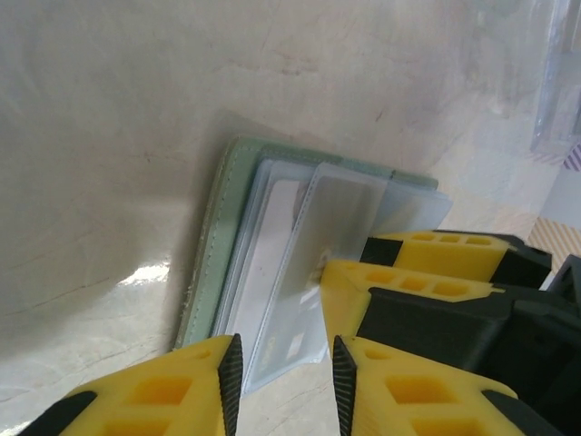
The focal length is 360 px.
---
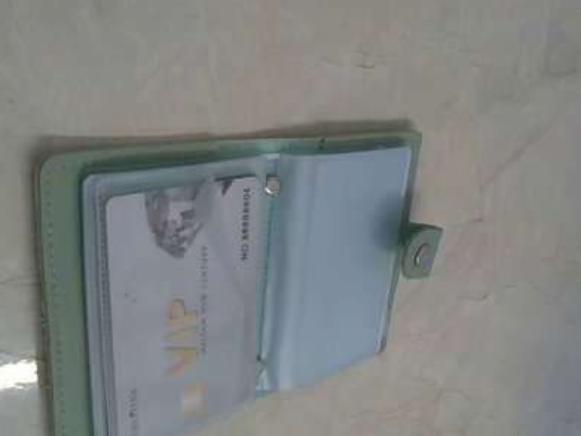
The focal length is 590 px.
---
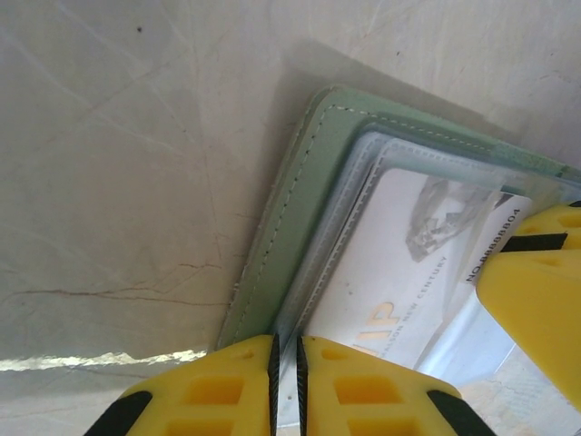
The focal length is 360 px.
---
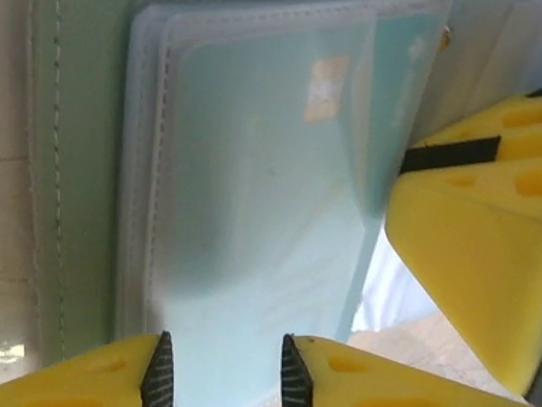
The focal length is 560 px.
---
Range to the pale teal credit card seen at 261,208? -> approximately 99 mm
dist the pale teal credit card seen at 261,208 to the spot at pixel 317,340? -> approximately 24 mm
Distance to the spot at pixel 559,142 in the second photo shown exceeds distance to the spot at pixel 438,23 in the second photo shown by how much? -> approximately 101 mm
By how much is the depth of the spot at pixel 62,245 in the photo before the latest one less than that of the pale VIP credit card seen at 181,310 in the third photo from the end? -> 121 mm
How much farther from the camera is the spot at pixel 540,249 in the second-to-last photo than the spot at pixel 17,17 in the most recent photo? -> 40 mm
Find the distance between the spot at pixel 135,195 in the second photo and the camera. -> approximately 162 mm
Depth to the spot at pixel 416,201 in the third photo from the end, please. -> approximately 269 mm
